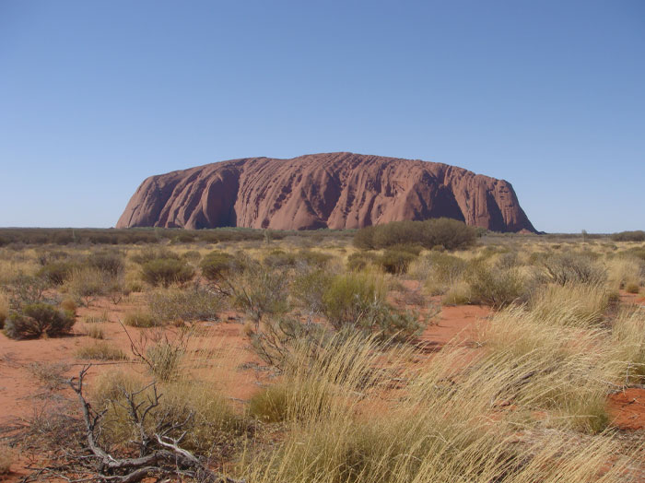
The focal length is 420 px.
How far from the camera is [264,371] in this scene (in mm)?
4457

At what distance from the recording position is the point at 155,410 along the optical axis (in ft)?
9.74

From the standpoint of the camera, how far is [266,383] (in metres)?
4.03

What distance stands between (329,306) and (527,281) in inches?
200

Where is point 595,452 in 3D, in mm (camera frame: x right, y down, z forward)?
(1340, 1033, 2082)

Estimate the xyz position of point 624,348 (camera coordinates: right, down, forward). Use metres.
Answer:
(3.03, 1.08, 4.26)

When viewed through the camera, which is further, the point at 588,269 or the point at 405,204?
the point at 405,204

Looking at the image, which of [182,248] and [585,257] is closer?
[585,257]

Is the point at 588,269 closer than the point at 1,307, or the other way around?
the point at 1,307

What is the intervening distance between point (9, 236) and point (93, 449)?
39.2 m

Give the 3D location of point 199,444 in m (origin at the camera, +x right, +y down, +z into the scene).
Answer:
(-0.79, 1.31, 2.73)

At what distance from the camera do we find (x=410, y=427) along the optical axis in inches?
91.4

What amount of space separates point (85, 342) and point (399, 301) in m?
5.84

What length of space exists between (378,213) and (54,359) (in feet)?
241

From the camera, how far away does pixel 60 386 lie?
404cm

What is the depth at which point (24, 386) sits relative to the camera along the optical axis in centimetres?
412

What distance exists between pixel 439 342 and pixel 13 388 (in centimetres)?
495

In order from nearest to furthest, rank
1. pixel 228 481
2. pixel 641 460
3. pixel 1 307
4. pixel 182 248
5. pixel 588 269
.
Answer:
1. pixel 228 481
2. pixel 641 460
3. pixel 1 307
4. pixel 588 269
5. pixel 182 248

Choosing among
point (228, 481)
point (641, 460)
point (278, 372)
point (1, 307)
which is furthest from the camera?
point (1, 307)

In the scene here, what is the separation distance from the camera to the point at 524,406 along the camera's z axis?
8.83 ft

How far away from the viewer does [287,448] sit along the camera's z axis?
212cm

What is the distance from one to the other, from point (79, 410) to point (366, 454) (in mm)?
2291

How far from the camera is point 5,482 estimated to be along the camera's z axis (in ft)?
8.07
